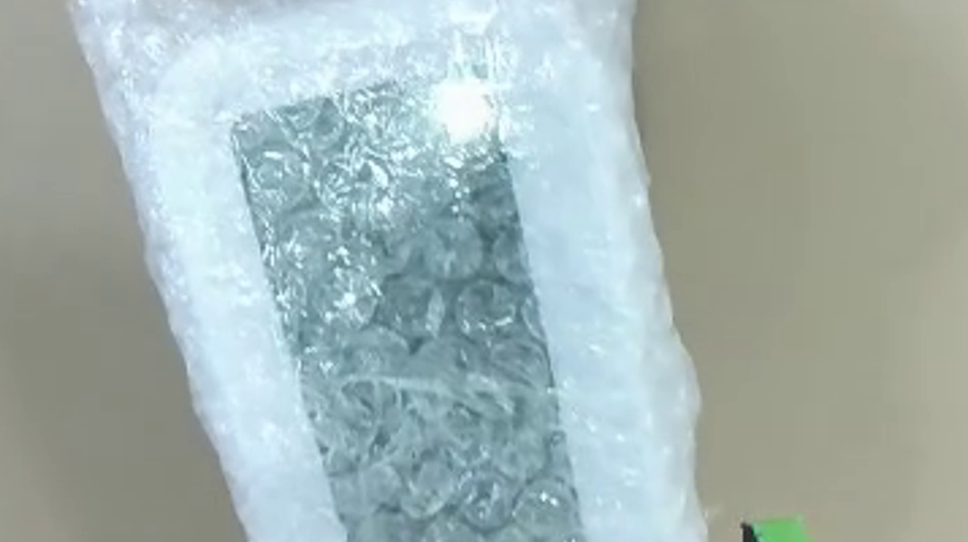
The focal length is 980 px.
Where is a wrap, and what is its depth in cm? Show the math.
Position in the image: (424, 359)
Opposite edges: (186, 355), (662, 289)
Size in pixels = sqrt((662 - 186)^2 + (355 - 289)^2) = 481 px
Real size: about 7.6 cm
Depth = focal length * real size / size in pixels = 980 * 7.6 / 481 = 15.5 cm
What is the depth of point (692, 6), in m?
0.188
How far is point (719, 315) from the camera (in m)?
0.205
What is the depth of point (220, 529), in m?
0.226
